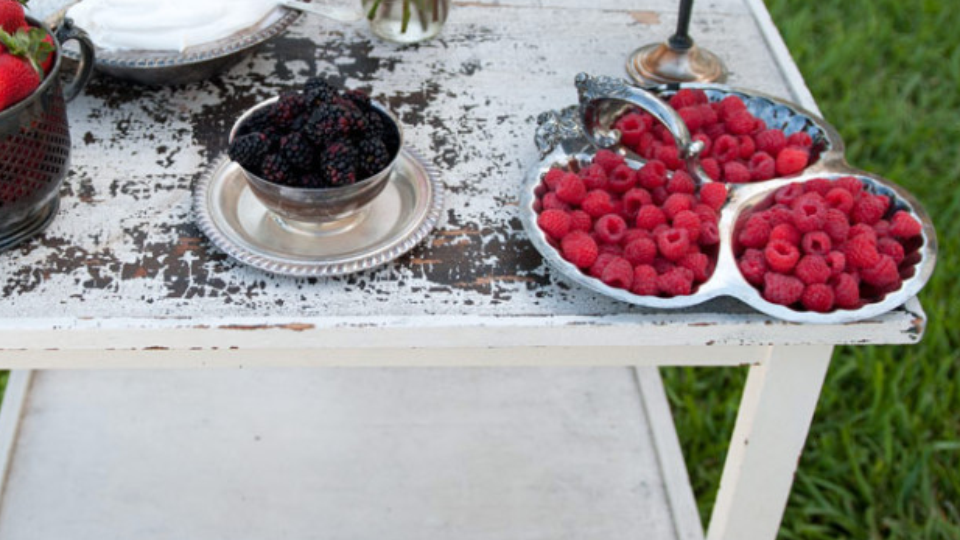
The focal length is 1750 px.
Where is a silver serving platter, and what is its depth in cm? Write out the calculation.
Pixel: (742, 198)
Opposite edges: (539, 148), (934, 255)
Apparent size = sqrt((934 - 539)^2 + (255 - 148)^2) = 409 px
Physical size: about 29.4 cm
Distance from the camera = focal length * physical size / apparent size = 1750 * 29.4 / 409 = 125.8 cm
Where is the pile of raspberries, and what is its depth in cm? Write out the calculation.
Pixel: (721, 140)
Opposite edges: (615, 122), (816, 156)
Apparent size = sqrt((816 - 615)^2 + (156 - 122)^2) = 204 px
Physical size: about 14.7 cm
Distance from the camera = focal length * physical size / apparent size = 1750 * 14.7 / 204 = 126.1 cm
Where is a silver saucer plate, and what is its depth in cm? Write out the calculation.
Pixel: (319, 249)
Opposite edges: (198, 224), (441, 215)
Apparent size = sqrt((441 - 198)^2 + (224 - 215)^2) = 243 px
Physical size: about 17.1 cm
Distance from the camera = focal length * physical size / apparent size = 1750 * 17.1 / 243 = 123.1 cm
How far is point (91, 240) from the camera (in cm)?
123.5
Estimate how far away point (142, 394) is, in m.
1.64
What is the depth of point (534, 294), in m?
1.18
